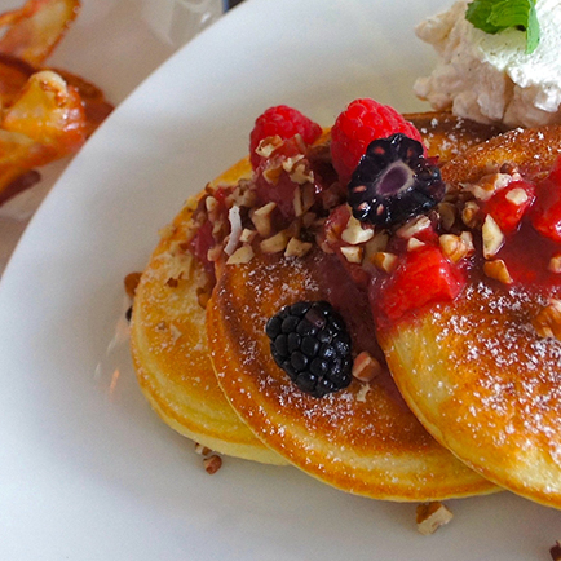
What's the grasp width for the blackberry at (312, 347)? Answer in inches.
0.8
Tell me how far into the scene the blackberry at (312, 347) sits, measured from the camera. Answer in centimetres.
24.8
